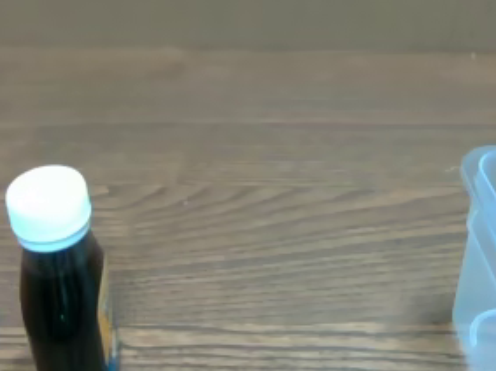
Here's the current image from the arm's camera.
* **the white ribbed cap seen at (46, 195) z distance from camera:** 8.4 inches
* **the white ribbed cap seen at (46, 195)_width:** 1.1 inches
